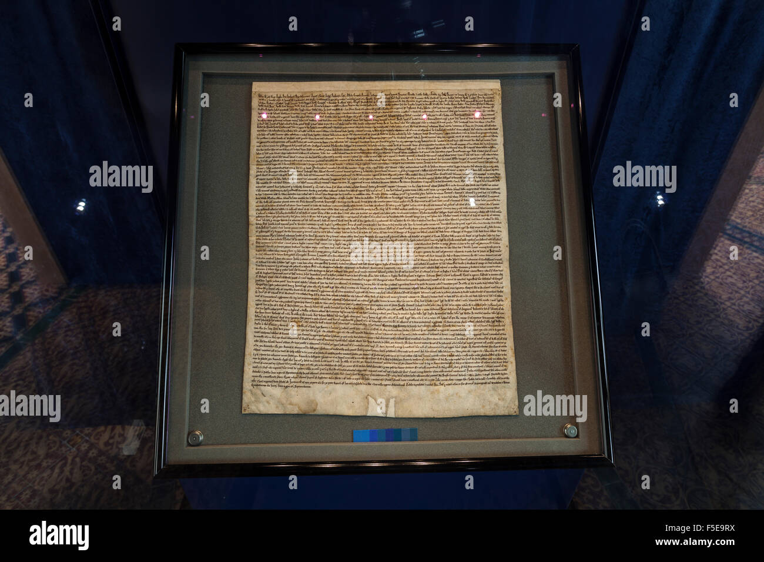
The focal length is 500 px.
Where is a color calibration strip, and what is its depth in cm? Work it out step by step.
Pixel: (384, 435)
Edge pixels: (353, 436), (416, 434)
Size in pixels = √((416 − 353)² + (436 − 434)²) = 63 px
Real size ≈ 8.1 cm
Distance from the camera = focal length × real size ÷ size in pixels = 500 × 8.1 ÷ 63 = 64.3 cm
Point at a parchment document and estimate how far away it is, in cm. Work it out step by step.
Pixel: (379, 250)
Edge pixels: (374, 83), (384, 415)
Size in pixels = √((384 − 374)² + (415 − 83)²) = 332 px
Real size ≈ 43.8 cm
Distance from the camera = focal length × real size ÷ size in pixels = 500 × 43.8 ÷ 332 = 66.0 cm
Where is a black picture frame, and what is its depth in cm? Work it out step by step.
Pixel: (372, 464)
Edge pixels: (158, 368), (590, 188)
Size in pixels = √((590 − 158)² + (368 − 188)²) = 468 px
Real size ≈ 60.1 cm
Distance from the camera = focal length × real size ÷ size in pixels = 500 × 60.1 ÷ 468 = 64.2 cm
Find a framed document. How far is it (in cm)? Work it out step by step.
Pixel: (378, 261)
Edge pixels: (167, 246), (595, 280)
Size in pixels = √((595 − 167)² + (280 − 246)²) = 429 px
Real size ≈ 56.4 cm
Distance from the camera = focal length × real size ÷ size in pixels = 500 × 56.4 ÷ 429 = 65.7 cm
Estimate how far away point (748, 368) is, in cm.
74.2
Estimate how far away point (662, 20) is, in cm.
72.6
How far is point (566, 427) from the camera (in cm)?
64.0
